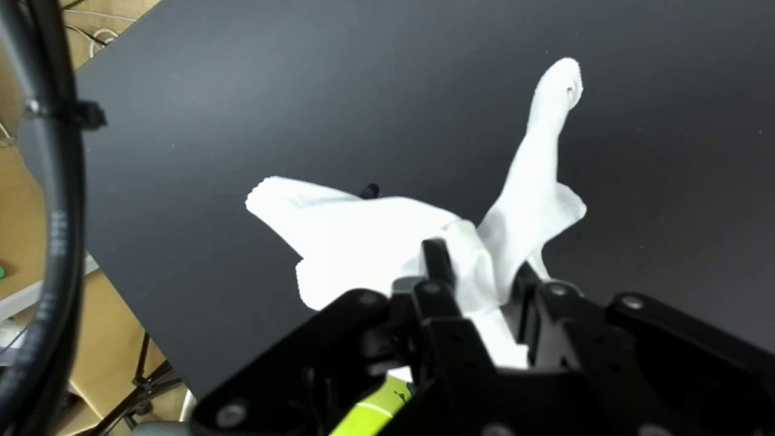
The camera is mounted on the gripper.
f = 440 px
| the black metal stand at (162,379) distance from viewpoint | 129.7 cm |
